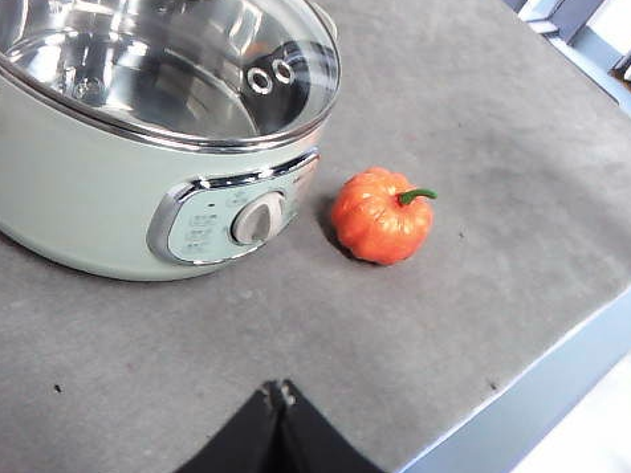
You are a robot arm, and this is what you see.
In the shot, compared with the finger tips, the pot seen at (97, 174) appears higher.
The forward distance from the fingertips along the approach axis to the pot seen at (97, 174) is 0.20 m.
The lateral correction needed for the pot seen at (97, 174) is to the left.
